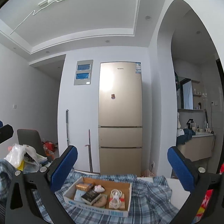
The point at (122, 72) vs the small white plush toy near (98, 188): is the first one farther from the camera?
Yes
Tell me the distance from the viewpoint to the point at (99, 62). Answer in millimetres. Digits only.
1841
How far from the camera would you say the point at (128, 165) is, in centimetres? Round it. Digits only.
118
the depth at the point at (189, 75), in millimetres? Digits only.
1647
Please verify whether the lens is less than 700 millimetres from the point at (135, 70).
No
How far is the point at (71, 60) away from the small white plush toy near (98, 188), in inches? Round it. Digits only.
86
